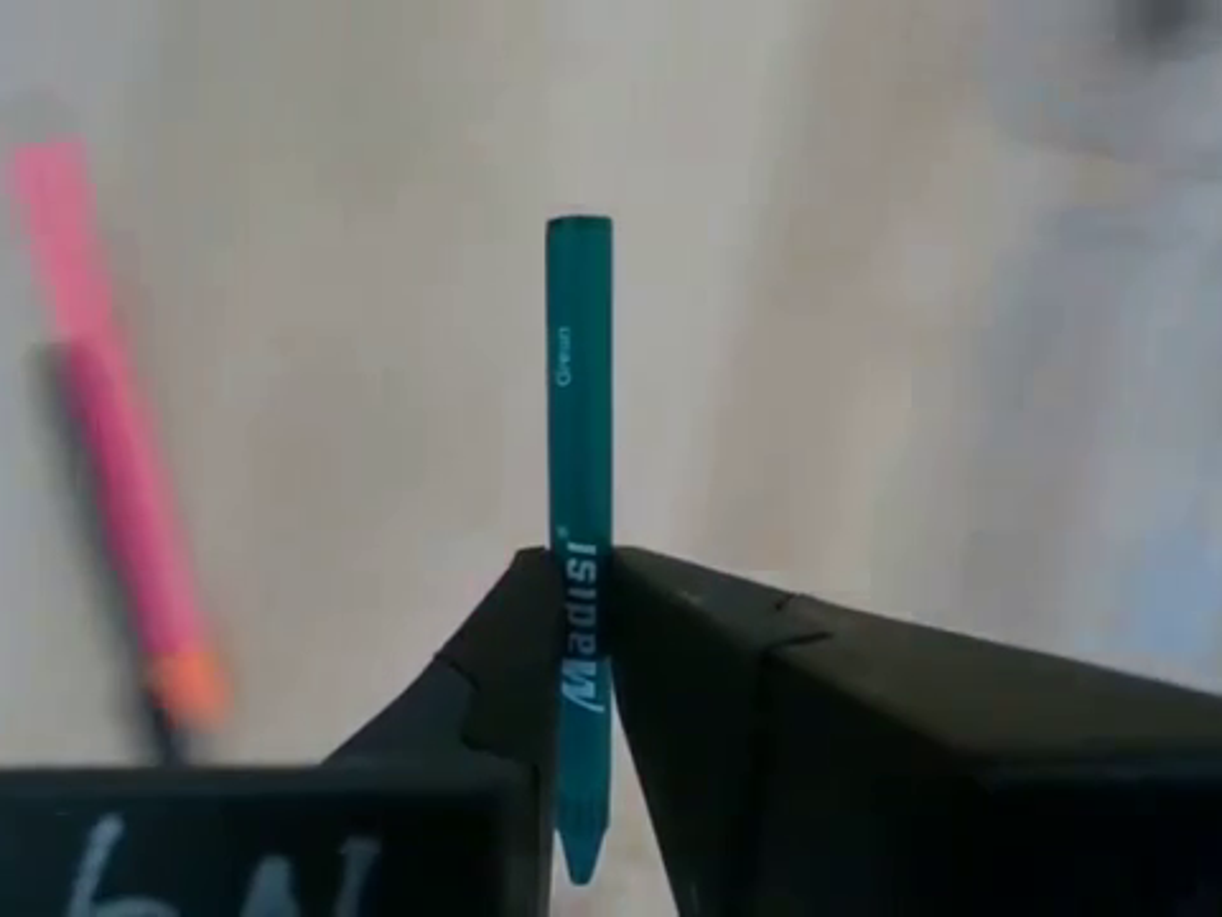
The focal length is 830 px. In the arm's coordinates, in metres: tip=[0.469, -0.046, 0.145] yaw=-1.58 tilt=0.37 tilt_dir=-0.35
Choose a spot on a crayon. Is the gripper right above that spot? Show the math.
Crayon: at (576, 551)
Going straight down, the gripper lands at: (478, 509)
Error right in the image: about -0.004 m
Error up in the image: about 0.007 m, after correcting for the viewing angle (in raw pixels, the point is below the landing spot)
Image right, in the arm's axes = (cos(yaw), sin(yaw)) = (cos(-1.58), sin(-1.58)) = (-0.009, -1.000)
Image up, in the arm's axes = (-sin(yaw), cos(yaw)) = (1.000, -0.009)
Move = error right * image right + error up * image up = -0.004 * (-0.009, -1.000) + 0.007 * (1.000, -0.009) = (0.007, 0.004) m
Goal = tip + move = (0.469, -0.046) + (0.007, 0.004) = (0.476, -0.042) m
Length of the move = sqrt(0.007^2 + 0.004^2) = 0.008 m
Lined up (within 0.02 m)? 0.008 < 0.02, so yes
